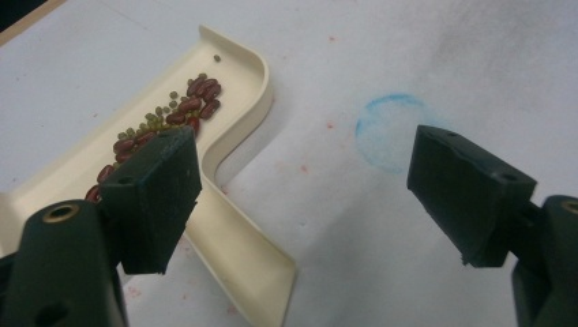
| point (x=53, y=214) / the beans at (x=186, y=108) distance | 131 millimetres |
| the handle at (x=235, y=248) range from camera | 143 millimetres |
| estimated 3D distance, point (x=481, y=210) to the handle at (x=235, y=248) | 106 millimetres |
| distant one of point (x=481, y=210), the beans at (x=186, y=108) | The beans at (x=186, y=108) |
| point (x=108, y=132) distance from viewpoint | 205 millimetres |
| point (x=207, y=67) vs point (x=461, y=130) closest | Point (x=461, y=130) |
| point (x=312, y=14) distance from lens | 217 millimetres |
